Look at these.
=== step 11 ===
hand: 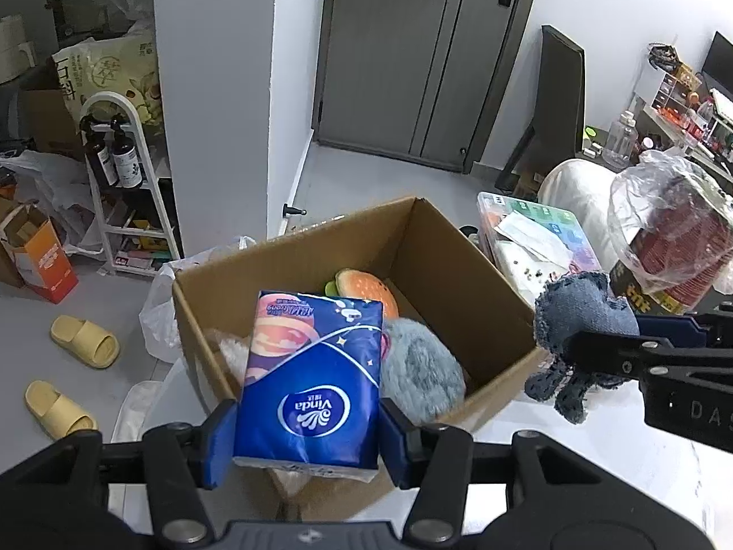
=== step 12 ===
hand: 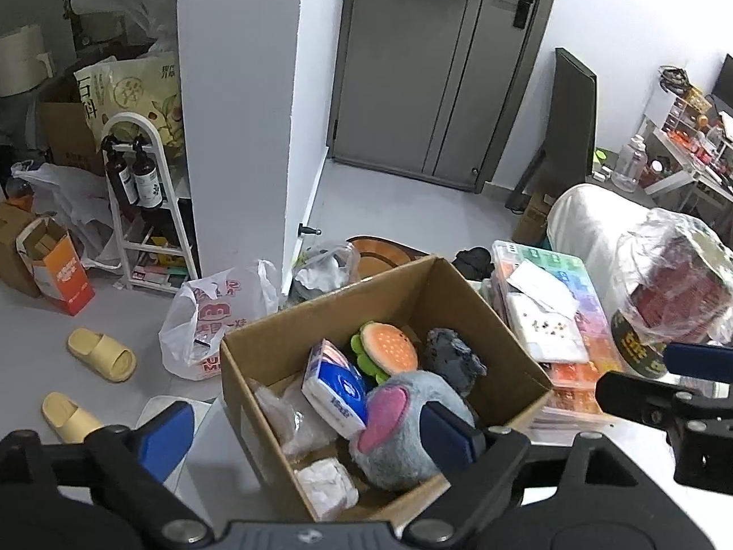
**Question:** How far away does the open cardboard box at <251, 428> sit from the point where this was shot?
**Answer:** Approximately 269 mm.

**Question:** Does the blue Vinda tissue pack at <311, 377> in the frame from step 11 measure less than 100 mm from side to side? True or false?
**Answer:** True.

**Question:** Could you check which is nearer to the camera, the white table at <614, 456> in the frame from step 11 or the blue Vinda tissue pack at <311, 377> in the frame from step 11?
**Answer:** The blue Vinda tissue pack.

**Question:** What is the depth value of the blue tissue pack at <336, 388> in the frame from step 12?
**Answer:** Approximately 285 mm.

